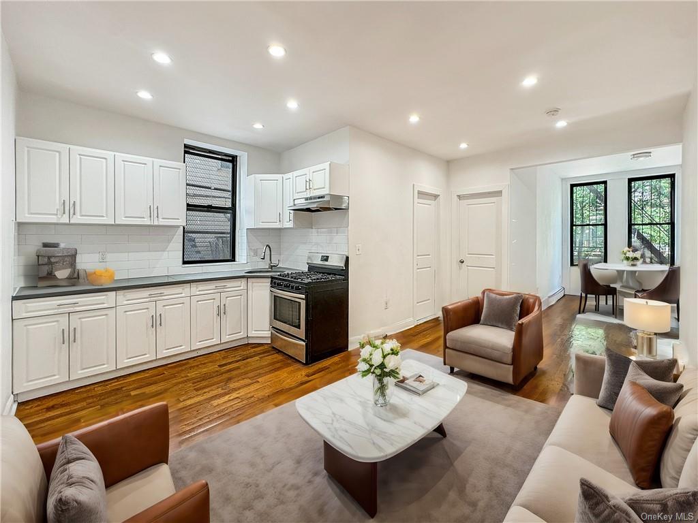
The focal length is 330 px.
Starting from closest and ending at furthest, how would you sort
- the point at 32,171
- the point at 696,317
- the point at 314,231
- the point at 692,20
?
the point at 692,20 → the point at 696,317 → the point at 32,171 → the point at 314,231

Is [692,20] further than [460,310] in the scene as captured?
No

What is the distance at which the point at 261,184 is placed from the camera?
468 cm

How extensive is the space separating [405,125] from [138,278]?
371 cm

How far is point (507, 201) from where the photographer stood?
16.3 ft

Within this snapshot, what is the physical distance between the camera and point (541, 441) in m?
2.24

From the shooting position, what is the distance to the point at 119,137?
147 inches

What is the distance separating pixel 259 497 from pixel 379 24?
2.97 metres

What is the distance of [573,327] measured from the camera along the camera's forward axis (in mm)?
5156

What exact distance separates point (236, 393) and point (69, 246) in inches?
95.5

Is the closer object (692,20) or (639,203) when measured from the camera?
(692,20)

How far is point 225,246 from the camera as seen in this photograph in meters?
4.86

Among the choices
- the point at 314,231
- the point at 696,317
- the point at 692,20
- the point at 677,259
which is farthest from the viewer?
the point at 677,259

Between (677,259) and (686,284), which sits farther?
(677,259)

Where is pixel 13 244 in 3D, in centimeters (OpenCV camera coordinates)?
(-303, -16, 294)

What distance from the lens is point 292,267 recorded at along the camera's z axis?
5.07 m

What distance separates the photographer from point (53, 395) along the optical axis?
9.72ft

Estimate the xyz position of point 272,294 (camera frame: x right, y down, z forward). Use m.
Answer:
(-1.00, 0.43, 4.28)

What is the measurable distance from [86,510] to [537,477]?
5.24ft

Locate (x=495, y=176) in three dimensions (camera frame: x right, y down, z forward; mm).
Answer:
(2302, -1347, 5125)

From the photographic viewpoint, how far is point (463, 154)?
536 centimetres

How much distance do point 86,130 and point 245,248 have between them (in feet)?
7.41

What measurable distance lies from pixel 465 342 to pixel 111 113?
458cm
